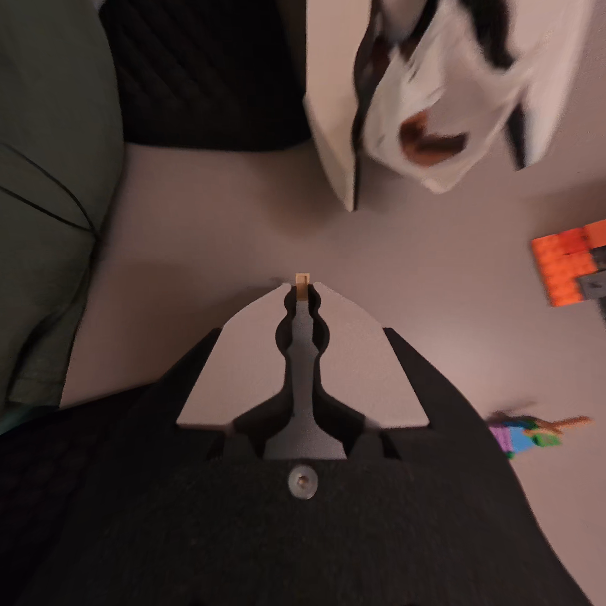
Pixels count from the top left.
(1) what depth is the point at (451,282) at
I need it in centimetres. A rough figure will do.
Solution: Roughly 18 cm
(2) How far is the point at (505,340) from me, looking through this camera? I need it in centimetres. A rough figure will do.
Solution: Roughly 17 cm
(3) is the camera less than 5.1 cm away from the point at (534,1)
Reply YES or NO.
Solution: NO
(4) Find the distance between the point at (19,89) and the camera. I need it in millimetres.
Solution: Roughly 124 mm
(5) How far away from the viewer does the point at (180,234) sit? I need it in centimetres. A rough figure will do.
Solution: Roughly 19 cm
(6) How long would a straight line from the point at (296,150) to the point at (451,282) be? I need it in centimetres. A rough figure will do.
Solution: Roughly 15 cm
